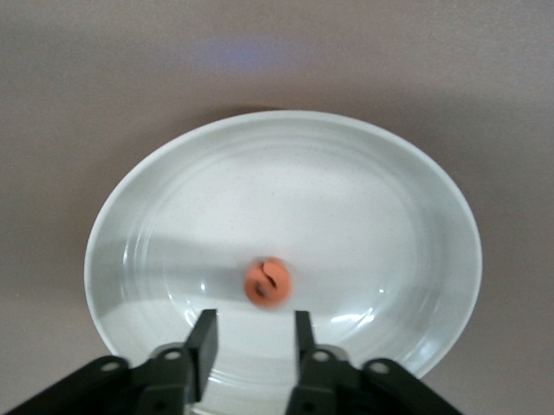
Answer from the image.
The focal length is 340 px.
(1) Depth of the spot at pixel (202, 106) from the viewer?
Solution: 6.0 in, roughly.
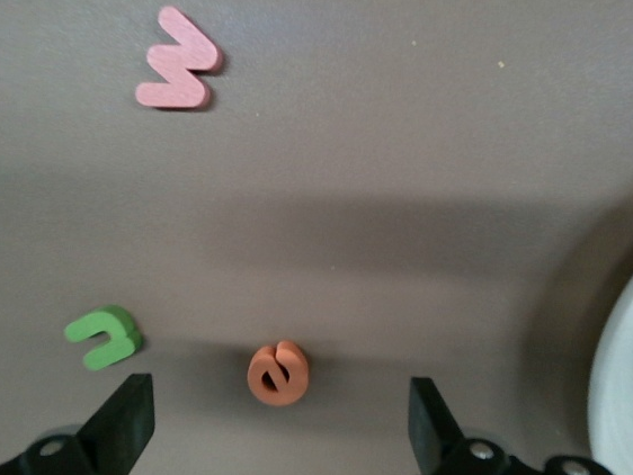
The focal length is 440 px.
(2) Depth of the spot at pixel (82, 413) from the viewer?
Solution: 7.7 in, roughly.
